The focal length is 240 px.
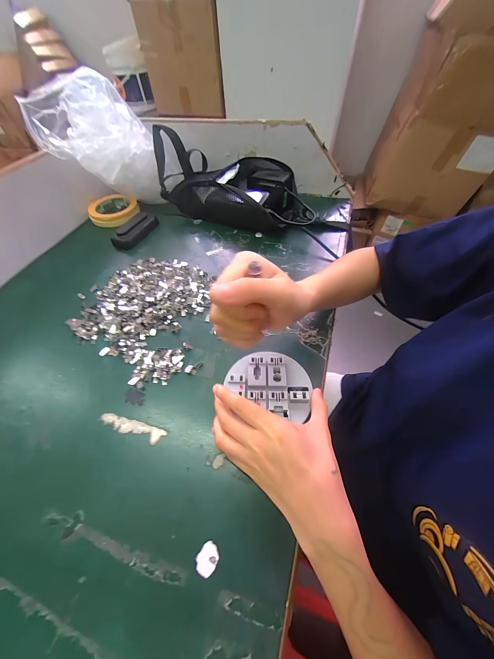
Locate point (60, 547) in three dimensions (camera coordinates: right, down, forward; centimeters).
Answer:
(-16.8, 19.6, 21.5)

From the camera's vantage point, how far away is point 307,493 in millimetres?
191

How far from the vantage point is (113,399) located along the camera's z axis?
0.977 feet

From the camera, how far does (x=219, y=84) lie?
1201mm

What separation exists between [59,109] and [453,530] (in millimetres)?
779

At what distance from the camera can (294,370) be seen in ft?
0.96

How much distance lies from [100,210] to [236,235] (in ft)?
1.14

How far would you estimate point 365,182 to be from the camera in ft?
4.38

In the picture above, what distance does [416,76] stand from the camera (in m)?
0.94

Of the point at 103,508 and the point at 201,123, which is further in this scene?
the point at 201,123

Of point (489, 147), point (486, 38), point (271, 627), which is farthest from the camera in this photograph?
point (489, 147)

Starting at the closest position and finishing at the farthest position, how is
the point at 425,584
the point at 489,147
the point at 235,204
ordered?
the point at 425,584
the point at 235,204
the point at 489,147

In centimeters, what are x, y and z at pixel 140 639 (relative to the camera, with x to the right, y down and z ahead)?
(-8.1, 23.5, 18.1)

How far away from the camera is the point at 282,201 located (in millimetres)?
493

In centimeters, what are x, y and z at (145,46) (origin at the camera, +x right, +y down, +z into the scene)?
(-46.5, -129.6, 109.0)

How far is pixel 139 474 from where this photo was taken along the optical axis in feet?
0.81

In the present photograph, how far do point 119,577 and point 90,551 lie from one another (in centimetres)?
3.5

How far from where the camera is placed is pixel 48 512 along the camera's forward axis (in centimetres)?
23.2

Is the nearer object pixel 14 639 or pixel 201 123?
pixel 14 639

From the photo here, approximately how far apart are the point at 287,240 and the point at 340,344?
1.536 ft

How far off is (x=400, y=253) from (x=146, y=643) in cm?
43.2

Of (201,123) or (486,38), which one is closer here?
(201,123)

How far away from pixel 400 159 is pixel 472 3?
427 mm
